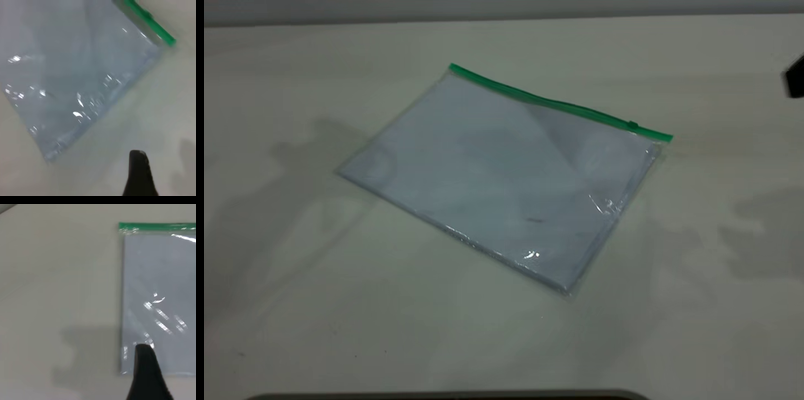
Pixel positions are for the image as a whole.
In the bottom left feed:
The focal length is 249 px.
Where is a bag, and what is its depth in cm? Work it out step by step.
Position in the image: (175, 297)
Opposite edges: (173, 223), (173, 374)
Size in pixels = 374 - 223 = 151 px
Real size ≈ 23.7 cm
Distance = focal length × real size / size in pixels = 249 × 23.7 / 151 = 39.1 cm
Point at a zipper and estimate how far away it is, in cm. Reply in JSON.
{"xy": [171, 226], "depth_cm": 40.3}
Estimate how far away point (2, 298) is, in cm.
40.0
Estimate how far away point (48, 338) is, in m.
0.388
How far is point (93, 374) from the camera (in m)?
0.378
